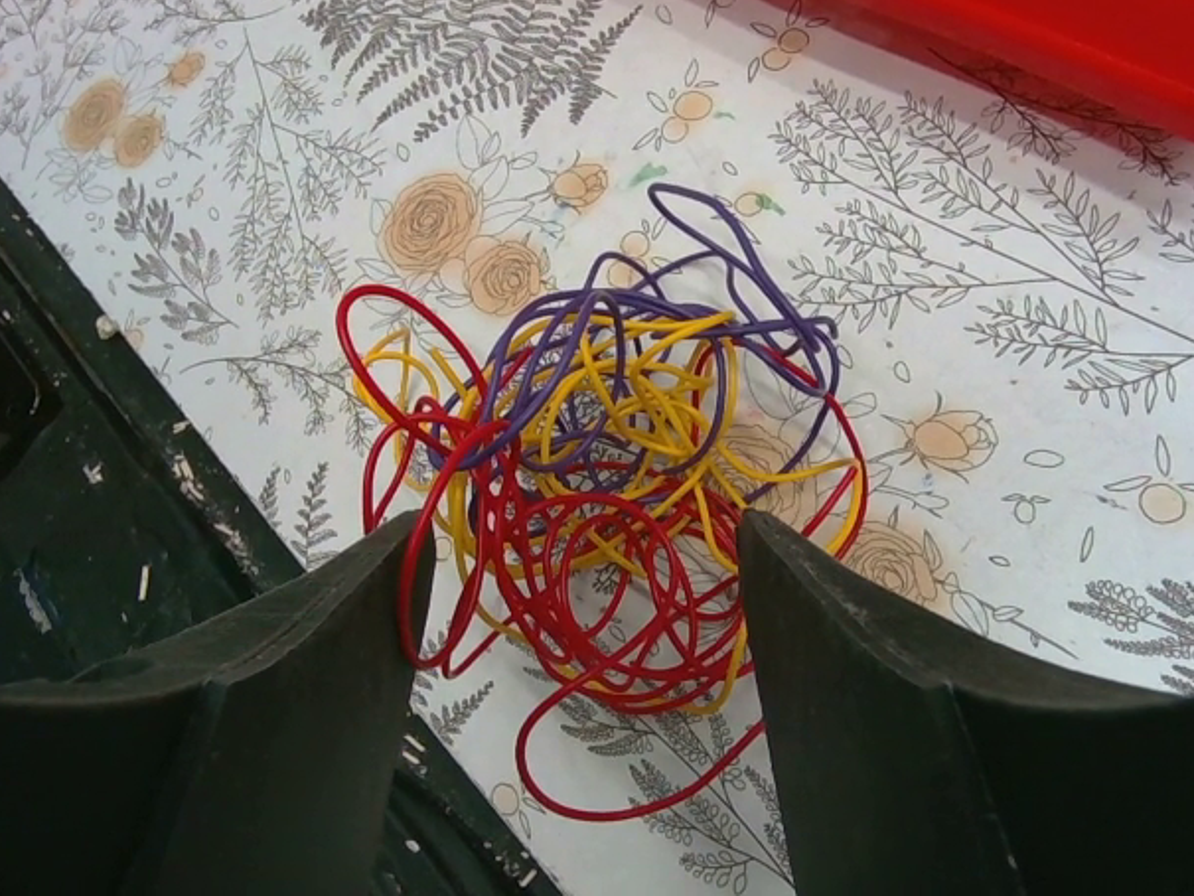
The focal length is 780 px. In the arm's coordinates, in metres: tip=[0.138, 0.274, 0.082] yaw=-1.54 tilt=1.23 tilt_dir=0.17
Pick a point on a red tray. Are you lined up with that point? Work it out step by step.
Red tray: at (1118, 26)
Where the gripper would land if lowered vertically: (665, 574)
Offset right in the image ≈ 0.118 m
Offset up in the image ≈ 0.112 m
Image right, in the arm's axes = (cos(yaw), sin(yaw)) = (cos(-1.54), sin(-1.54)) = (0.031, -1.000)
Image up, in the arm's axes = (-sin(yaw), cos(yaw)) = (1.000, 0.031)
Move = offset right · image right + offset up · image up = 0.118 · (0.031, -1.000) + 0.112 · (1.000, 0.031) = (0.116, -0.115) m
New position = tip + move = (0.138, 0.274) + (0.116, -0.115) = (0.254, 0.159) m
Length of the move = √(0.116² + (-0.115)²) = 0.163 m
Lined up (within 0.02 m)? 0.163 ≥ 0.02, so no
